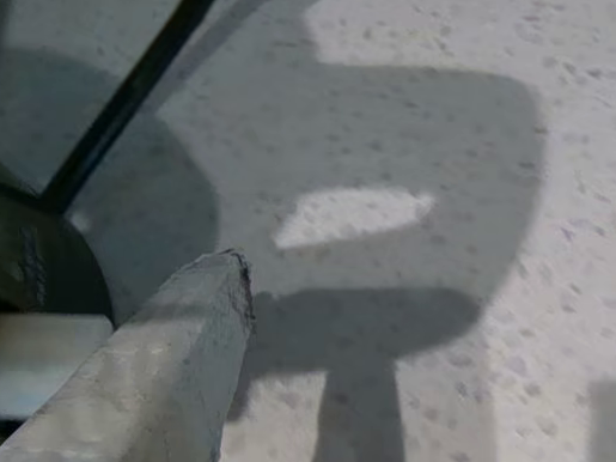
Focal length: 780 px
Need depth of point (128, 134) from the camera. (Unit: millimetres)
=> 237 mm
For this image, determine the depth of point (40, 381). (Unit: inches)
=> 5.4 in
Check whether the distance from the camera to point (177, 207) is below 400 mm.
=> yes
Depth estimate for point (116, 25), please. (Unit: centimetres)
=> 27.0 cm
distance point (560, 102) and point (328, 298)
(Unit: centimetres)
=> 8.4 cm
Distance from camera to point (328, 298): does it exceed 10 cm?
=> yes
